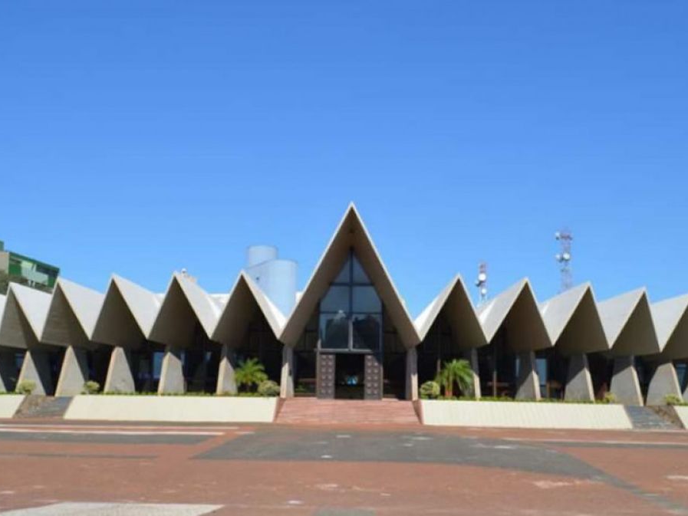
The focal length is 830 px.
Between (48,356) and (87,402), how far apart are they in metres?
14.1

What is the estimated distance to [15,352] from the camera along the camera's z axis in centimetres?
5088

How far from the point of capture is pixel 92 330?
137ft

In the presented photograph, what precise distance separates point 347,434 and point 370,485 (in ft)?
41.8

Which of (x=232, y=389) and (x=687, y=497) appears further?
(x=232, y=389)

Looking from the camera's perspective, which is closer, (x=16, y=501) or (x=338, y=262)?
(x=16, y=501)

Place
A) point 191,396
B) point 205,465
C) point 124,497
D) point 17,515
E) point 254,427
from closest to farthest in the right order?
point 17,515
point 124,497
point 205,465
point 254,427
point 191,396

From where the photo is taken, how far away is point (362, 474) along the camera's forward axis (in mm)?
14951

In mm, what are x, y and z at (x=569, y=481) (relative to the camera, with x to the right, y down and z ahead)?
(3890, 3851, 14324)

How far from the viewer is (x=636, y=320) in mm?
41426

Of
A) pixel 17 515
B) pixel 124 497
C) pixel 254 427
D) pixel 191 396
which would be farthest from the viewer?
pixel 191 396

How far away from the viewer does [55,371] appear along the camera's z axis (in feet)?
169

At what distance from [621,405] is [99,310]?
85.7 ft

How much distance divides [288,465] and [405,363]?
93.0ft

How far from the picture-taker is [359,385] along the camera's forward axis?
43.4 metres

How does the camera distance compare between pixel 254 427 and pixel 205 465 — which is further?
pixel 254 427

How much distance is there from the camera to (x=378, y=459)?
17.6 metres

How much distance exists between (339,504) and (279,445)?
9.93m

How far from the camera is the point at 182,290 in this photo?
40290mm

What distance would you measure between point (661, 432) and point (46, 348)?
33146 mm

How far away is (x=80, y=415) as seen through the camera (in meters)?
36.7

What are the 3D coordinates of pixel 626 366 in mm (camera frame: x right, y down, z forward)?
(14926, 5762, 43893)

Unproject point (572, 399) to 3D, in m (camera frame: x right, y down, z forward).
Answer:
(11.82, 7.30, 42.94)
